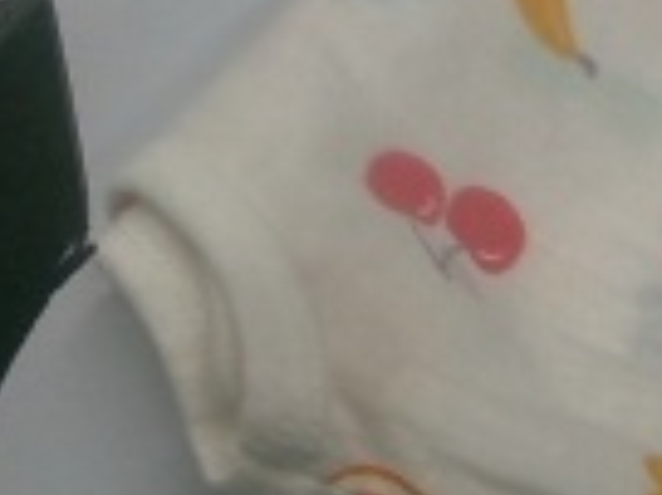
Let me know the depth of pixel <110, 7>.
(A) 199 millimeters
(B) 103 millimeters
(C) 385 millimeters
A
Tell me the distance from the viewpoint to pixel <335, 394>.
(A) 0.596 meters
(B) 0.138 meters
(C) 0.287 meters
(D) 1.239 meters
B
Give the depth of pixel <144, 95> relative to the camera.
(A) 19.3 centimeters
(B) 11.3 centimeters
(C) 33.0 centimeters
A
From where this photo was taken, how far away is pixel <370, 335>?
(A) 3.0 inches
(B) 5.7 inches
B
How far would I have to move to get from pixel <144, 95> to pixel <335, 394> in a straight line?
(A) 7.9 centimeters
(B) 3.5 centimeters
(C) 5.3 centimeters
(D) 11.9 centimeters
A
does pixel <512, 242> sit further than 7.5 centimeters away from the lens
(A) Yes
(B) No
A
